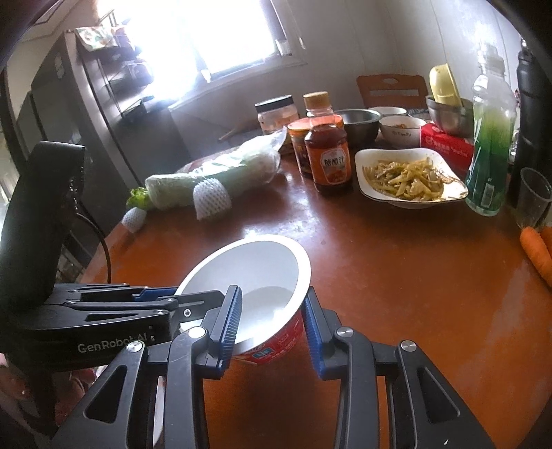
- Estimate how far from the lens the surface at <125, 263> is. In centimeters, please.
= 35
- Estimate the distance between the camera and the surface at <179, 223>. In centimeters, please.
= 39
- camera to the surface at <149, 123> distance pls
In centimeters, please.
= 93
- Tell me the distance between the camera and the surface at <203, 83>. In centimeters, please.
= 104
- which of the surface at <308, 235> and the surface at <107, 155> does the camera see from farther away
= surface at <107, 155>
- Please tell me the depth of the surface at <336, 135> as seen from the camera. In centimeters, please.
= 25
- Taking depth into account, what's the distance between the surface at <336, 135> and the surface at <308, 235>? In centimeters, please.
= 14
